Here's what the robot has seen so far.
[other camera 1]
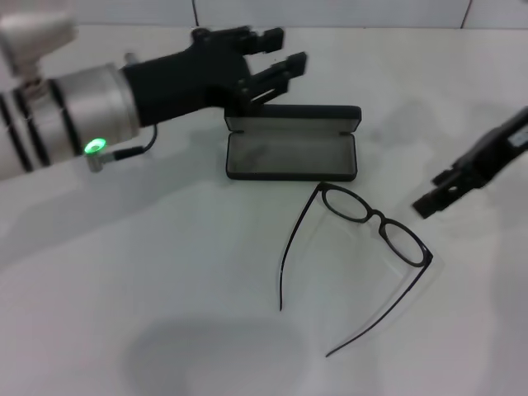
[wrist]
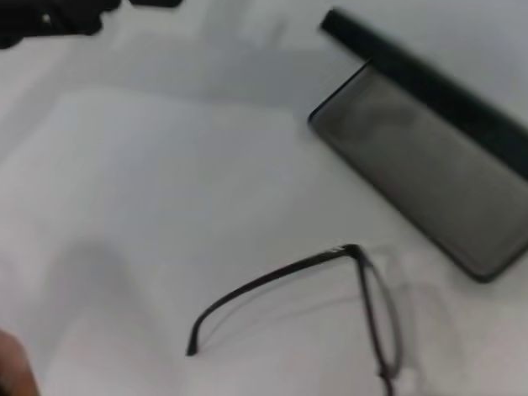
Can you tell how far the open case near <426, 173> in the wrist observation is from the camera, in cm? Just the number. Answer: 30.7
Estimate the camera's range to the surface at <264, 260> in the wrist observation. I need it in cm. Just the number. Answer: 33.2
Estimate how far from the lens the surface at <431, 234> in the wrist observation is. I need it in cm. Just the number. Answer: 29.3
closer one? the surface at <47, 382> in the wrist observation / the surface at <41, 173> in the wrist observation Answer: surface at <47, 382> in the wrist observation
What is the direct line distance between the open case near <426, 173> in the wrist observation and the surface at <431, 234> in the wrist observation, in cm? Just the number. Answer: 3.9
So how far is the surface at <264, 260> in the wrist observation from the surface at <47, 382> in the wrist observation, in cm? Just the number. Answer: 18.1
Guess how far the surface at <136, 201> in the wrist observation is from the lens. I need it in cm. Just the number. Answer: 39.9
